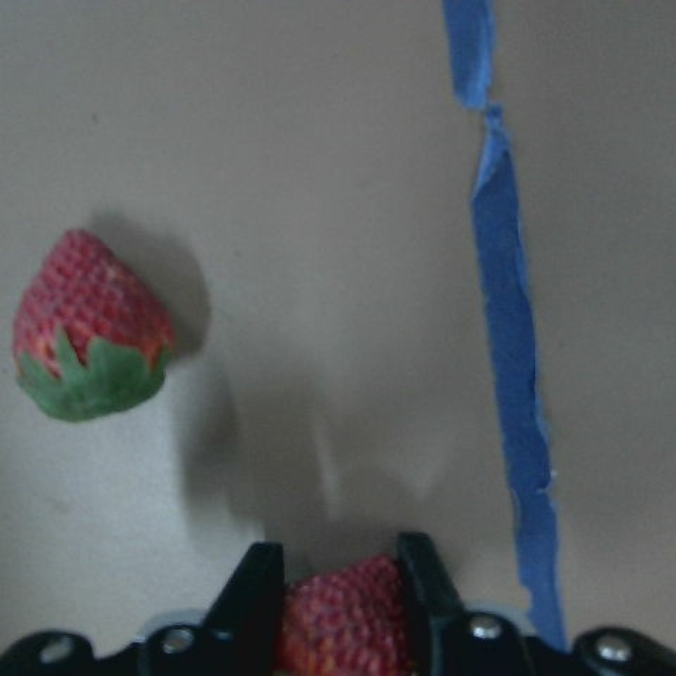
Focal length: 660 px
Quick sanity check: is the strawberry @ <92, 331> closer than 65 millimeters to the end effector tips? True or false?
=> false
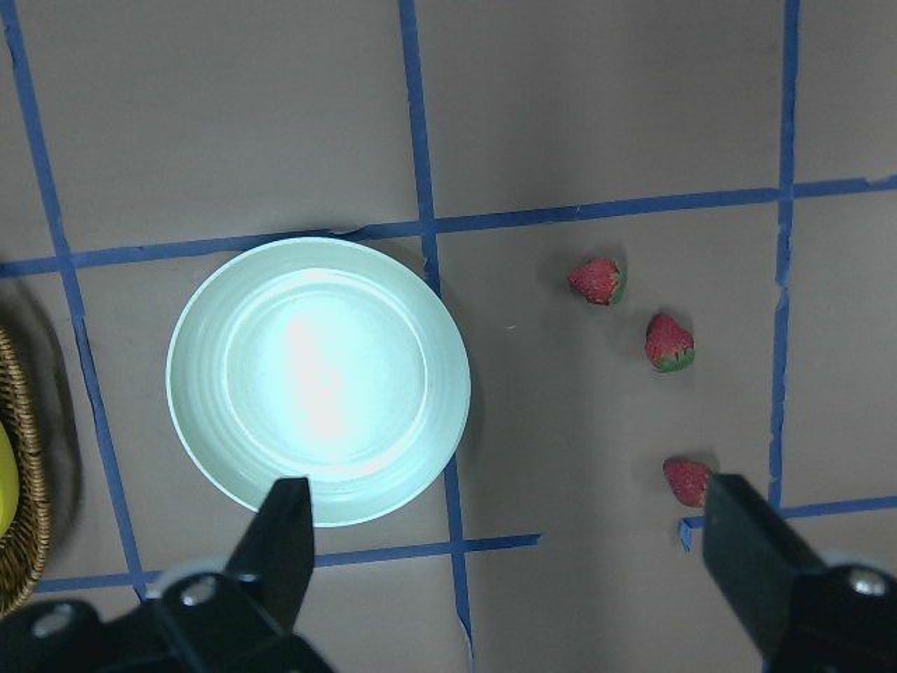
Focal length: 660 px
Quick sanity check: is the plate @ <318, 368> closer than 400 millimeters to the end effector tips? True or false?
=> true
